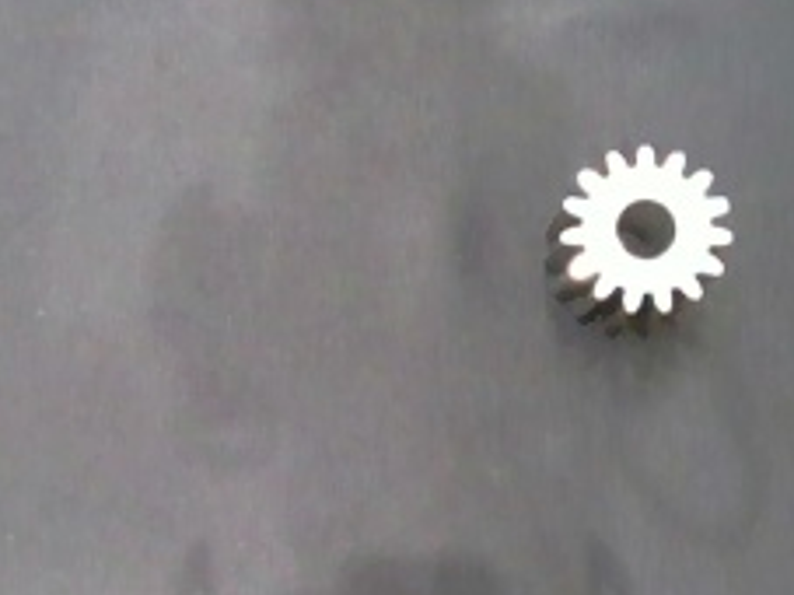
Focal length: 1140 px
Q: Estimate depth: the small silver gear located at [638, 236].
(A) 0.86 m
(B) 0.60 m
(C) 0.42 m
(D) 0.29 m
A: (D) 0.29 m
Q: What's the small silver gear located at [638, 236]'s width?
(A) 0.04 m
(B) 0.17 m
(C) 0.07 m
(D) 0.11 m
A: (A) 0.04 m
